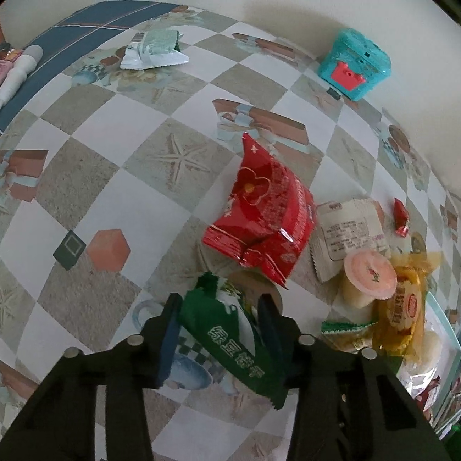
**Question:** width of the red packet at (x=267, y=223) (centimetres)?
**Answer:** Something like 5.7 centimetres.

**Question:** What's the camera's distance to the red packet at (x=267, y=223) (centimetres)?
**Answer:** 11.5 centimetres.

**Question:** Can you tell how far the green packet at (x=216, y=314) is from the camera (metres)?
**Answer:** It's about 0.099 metres away.

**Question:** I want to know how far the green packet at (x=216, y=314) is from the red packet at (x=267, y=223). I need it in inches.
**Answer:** Best guess: 2.1 inches.

